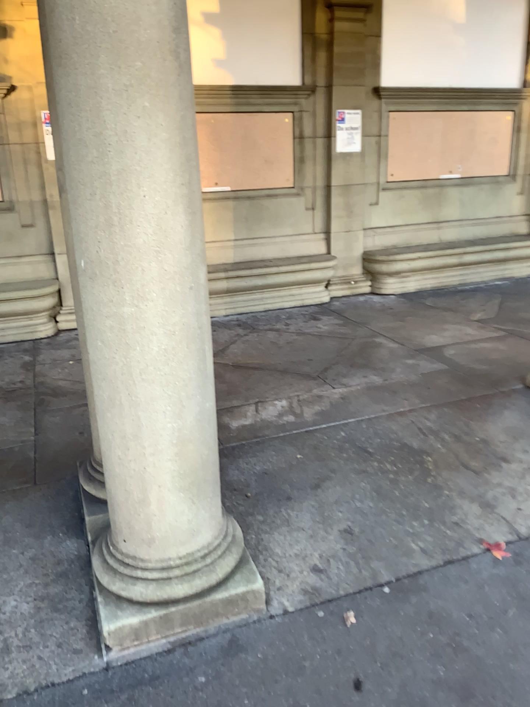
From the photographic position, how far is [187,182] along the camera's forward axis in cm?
174

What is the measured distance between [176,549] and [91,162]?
130 centimetres

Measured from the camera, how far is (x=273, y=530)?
257 centimetres

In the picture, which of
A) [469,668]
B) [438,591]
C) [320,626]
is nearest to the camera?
[469,668]

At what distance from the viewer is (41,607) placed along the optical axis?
217 centimetres

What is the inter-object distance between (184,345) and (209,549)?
0.77 metres

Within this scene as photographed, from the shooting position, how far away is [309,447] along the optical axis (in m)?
3.28

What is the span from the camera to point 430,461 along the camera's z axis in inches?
122

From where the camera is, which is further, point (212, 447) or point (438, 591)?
point (438, 591)

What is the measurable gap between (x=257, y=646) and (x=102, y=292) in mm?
1281

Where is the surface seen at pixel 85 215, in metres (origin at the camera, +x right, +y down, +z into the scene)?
(-0.53, -0.39, 1.73)

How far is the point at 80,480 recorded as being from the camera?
2707mm

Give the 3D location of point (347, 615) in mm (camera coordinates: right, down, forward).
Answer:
(301, 968, 2094)

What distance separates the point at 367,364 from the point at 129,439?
2.87 metres

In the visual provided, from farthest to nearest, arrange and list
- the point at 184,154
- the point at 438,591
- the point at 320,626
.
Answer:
the point at 438,591 > the point at 320,626 > the point at 184,154

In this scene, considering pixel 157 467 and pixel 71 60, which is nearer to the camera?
pixel 71 60

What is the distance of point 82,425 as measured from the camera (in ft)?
11.8

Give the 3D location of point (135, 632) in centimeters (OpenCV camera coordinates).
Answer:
(-44, 99, 201)

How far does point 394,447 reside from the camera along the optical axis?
10.6ft

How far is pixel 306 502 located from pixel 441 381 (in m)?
1.78

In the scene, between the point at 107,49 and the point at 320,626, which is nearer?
the point at 107,49

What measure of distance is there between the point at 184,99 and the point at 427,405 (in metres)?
2.66

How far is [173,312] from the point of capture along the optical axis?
71.0 inches
